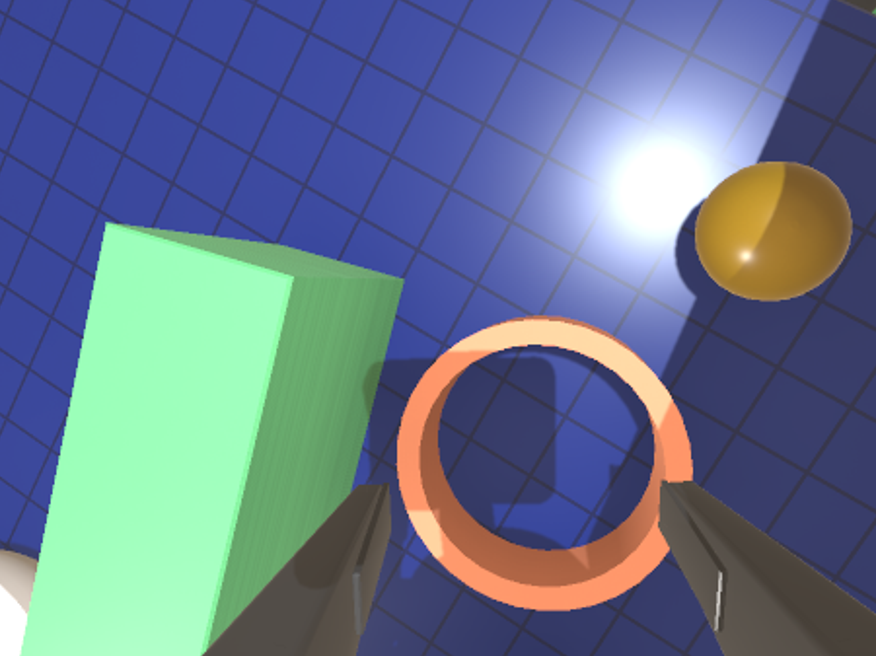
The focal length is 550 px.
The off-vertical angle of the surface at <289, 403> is 0°.
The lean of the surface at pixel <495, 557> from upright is 0°.
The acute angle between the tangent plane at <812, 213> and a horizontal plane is 16°.
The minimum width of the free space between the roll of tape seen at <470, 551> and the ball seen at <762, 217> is 3 cm.
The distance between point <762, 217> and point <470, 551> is 13 cm.
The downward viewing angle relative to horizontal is 75°.
